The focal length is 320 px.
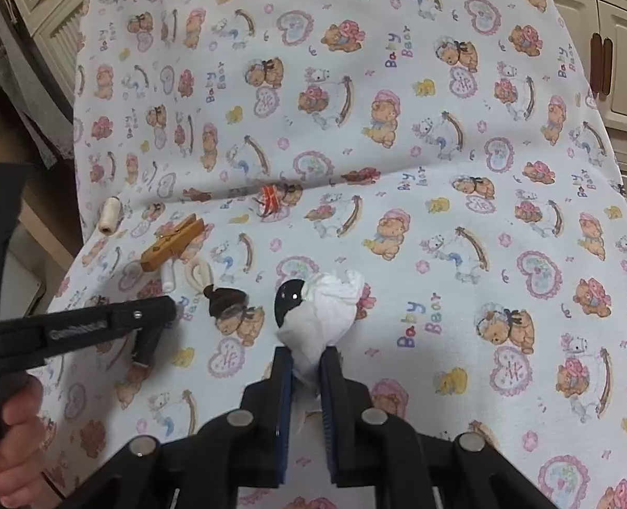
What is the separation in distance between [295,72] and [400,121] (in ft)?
0.307

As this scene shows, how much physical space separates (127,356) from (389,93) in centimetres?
29.2

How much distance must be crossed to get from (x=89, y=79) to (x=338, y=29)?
307 millimetres

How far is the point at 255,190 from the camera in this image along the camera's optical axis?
0.943 feet

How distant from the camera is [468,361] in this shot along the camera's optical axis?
0.149 m

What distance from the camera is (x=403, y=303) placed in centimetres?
18.4

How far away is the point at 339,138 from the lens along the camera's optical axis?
0.248 m

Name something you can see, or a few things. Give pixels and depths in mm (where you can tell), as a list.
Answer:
- crumpled white tissue (326,313): 135 mm
- bear-print sheet (487,213): 212 mm
- black spoon (287,299)

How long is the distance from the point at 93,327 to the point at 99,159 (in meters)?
0.311

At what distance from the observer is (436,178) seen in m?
0.248

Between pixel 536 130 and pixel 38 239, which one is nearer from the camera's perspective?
pixel 536 130

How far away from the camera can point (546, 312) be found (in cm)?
15.2

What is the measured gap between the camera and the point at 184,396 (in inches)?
6.88

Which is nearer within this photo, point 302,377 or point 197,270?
point 302,377

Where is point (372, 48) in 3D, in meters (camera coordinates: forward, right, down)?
(0.212, 0.047, -0.164)

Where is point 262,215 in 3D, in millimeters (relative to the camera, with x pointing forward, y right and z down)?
(272, -44, -34)

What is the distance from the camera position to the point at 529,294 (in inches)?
6.41

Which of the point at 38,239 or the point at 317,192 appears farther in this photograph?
the point at 38,239
